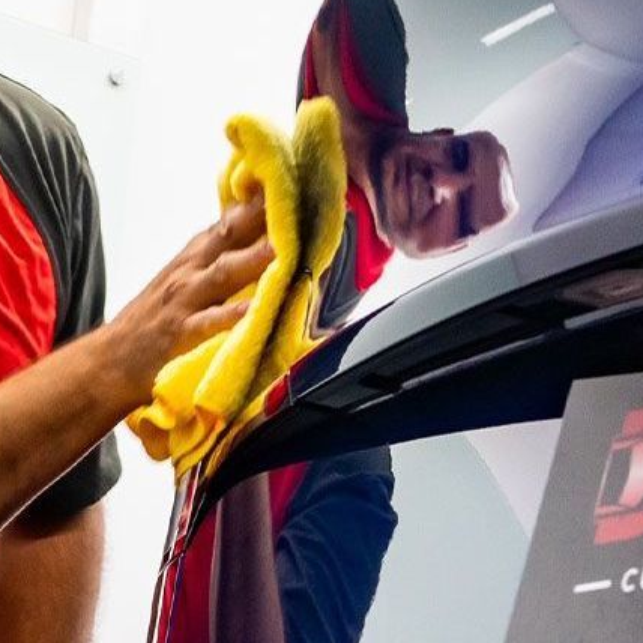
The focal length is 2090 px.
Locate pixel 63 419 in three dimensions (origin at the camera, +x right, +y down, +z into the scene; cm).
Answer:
(-14, 6, 118)

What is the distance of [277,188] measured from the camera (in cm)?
97

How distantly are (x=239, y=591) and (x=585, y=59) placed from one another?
0.92 feet

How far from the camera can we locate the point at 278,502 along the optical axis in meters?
0.90

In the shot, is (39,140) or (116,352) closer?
(116,352)

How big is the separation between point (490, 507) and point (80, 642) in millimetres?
910

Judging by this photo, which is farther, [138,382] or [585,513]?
[138,382]

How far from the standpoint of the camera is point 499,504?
0.79 m

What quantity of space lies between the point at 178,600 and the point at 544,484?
0.25 metres

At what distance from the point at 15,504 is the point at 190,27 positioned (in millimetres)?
1980

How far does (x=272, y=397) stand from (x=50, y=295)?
28.5 inches

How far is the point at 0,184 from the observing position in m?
1.63

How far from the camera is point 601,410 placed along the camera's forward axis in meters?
0.77

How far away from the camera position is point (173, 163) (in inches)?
121

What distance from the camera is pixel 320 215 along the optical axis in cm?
95

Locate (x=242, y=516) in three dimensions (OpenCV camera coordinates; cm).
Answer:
(-3, 9, 93)

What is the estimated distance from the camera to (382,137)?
90 centimetres

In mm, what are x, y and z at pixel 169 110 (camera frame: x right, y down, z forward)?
(-224, -310, 3087)

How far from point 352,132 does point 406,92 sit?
0.13 ft

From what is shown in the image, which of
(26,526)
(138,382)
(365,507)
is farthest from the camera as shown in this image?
(26,526)

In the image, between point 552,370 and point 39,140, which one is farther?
point 39,140

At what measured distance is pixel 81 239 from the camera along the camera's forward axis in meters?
1.68

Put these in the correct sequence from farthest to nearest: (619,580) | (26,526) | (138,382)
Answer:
(26,526)
(138,382)
(619,580)
